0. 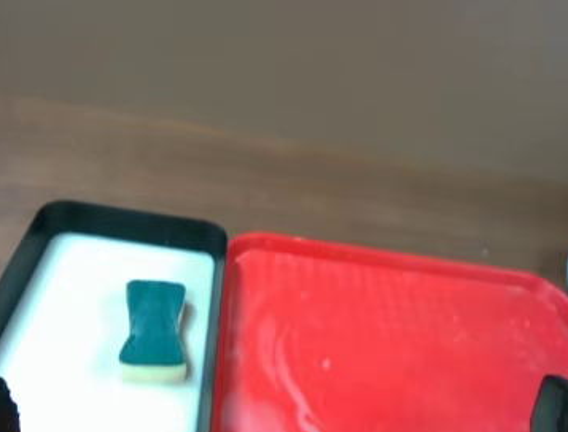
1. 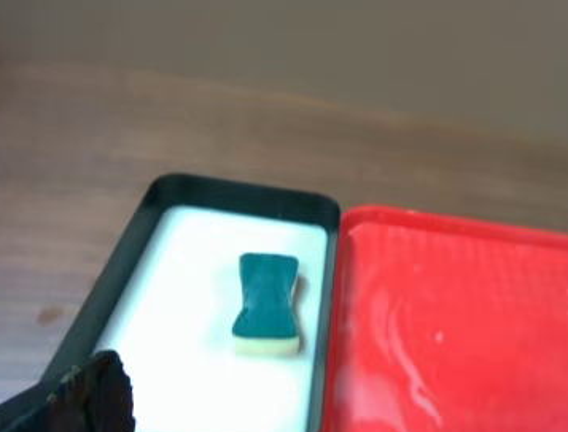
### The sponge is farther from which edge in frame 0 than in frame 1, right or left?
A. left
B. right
B.

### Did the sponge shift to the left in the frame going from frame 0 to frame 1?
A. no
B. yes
A.

